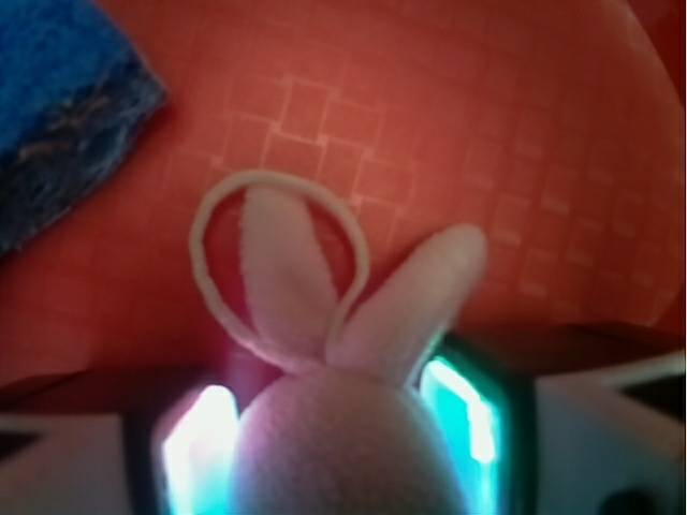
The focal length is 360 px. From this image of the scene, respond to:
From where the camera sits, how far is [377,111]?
0.077m

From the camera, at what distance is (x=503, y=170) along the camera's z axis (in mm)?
80

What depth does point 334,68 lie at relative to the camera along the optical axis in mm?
76

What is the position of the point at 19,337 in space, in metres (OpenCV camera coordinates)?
(-0.069, 0.017, 0.073)

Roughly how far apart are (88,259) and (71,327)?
0.016 m

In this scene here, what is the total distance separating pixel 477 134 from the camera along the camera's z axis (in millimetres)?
79

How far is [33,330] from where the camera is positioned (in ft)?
0.242

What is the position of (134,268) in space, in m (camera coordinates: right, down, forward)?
(-0.040, 0.001, 0.074)

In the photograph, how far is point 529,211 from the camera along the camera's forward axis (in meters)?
0.081

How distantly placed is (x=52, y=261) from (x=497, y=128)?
0.104m

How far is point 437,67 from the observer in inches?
3.04

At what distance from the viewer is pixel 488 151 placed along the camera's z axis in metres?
0.080

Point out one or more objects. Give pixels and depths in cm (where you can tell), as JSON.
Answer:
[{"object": "pink bunny", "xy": [334, 440]}, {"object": "red tray", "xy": [515, 129], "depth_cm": 8.0}]

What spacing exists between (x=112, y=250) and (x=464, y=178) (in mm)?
79
